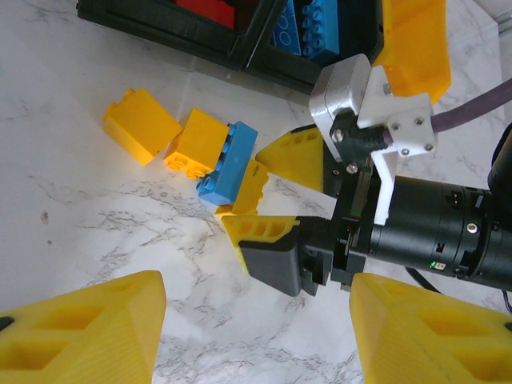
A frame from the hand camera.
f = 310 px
The blue brick near x=321, y=38, when compared with the long blue lego near x=219, y=187 in the photo, sits on the right.
Considering only the image's vertical axis, the way the blue brick near x=321, y=38 lies from the yellow brick near x=139, y=124 is up.
For the blue brick near x=321, y=38 to get to the yellow brick near x=139, y=124, it must be dragged across the image to the left.
